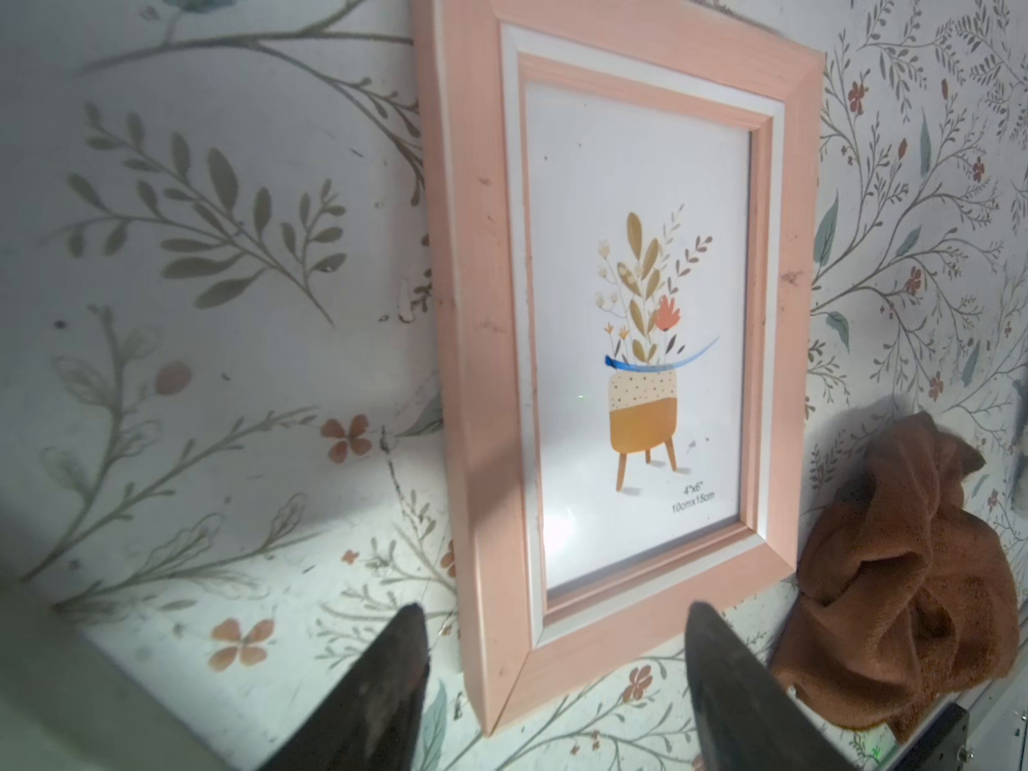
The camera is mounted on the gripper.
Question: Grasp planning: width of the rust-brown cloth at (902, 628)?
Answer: 11.8 centimetres.

